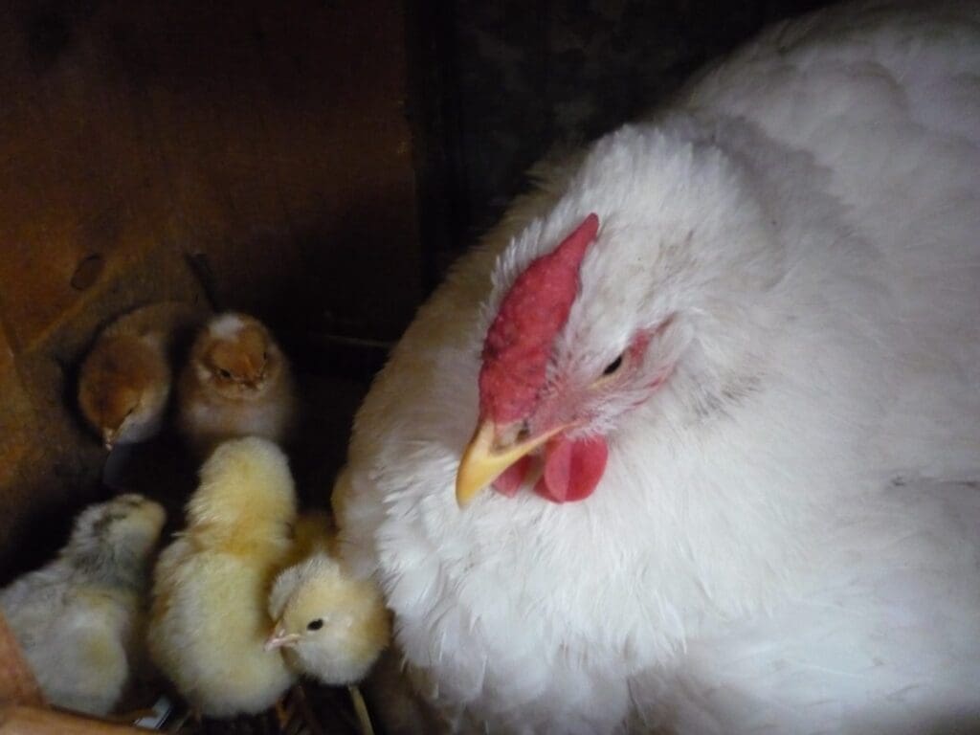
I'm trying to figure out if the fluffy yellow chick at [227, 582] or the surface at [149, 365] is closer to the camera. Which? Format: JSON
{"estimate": "fluffy yellow chick at [227, 582]"}

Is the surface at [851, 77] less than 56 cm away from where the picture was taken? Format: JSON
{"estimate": true}

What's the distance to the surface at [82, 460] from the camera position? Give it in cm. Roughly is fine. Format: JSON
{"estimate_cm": 46}

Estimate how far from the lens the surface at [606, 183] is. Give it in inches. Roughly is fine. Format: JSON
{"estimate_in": 12}

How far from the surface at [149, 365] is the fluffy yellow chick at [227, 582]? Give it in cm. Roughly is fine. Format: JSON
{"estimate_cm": 9}

